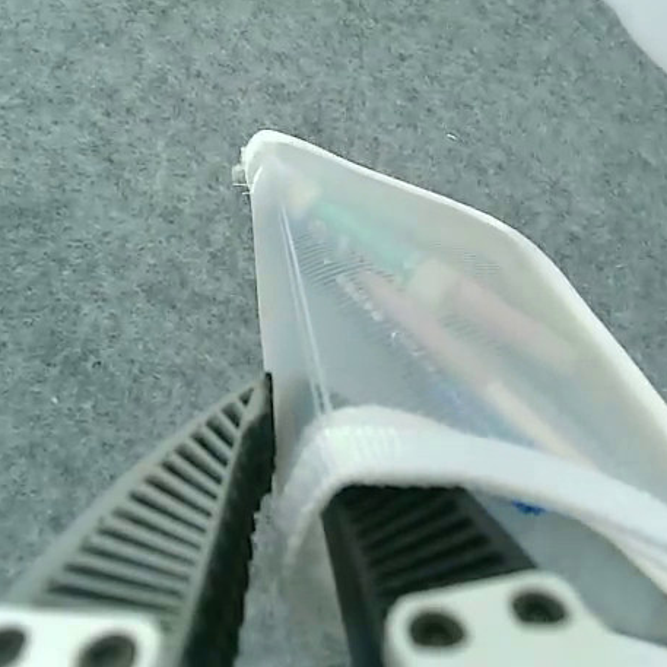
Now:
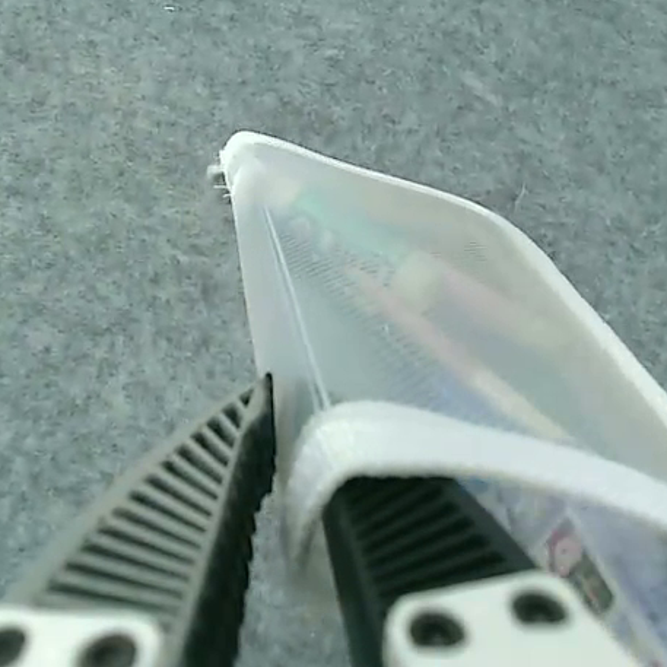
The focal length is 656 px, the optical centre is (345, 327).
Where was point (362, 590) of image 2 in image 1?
on the gripper
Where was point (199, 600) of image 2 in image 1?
on the gripper
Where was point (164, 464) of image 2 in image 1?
on the gripper
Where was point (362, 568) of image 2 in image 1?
on the gripper
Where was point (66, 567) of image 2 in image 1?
on the gripper
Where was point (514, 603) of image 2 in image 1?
on the gripper
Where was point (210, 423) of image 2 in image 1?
on the gripper
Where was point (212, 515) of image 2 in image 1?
on the gripper
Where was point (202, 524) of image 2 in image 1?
on the gripper
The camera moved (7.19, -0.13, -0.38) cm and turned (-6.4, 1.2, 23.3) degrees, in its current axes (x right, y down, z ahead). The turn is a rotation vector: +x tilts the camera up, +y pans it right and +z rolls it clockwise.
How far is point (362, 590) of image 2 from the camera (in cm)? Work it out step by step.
In image 1: it moves with the camera, so can't triangulate
Estimated depth ≈ 8.8 cm
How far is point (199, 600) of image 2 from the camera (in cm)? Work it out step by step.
In image 1: it moves with the camera, so can't triangulate
Estimated depth ≈ 8.2 cm
